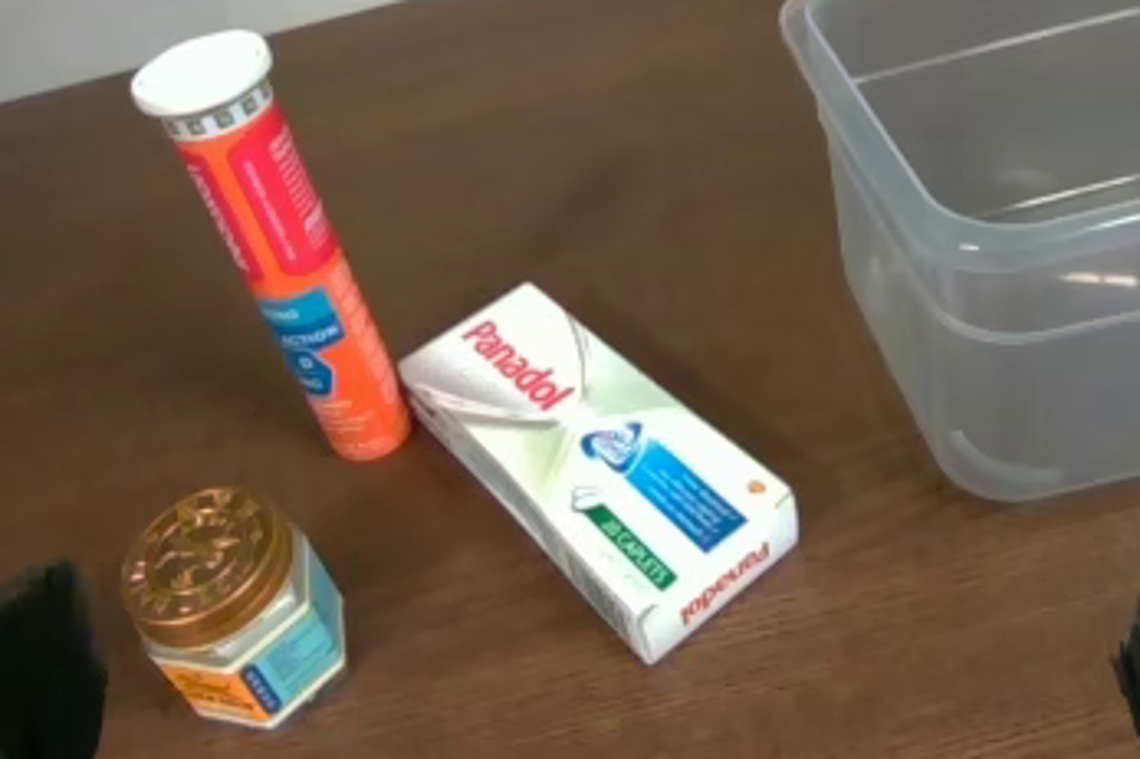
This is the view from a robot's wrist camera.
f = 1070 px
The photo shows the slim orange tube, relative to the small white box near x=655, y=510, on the left.
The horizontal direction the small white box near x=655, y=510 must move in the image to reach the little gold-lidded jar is left.
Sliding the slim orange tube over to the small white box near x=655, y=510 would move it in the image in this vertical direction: down.
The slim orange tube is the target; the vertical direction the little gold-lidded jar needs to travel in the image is up.
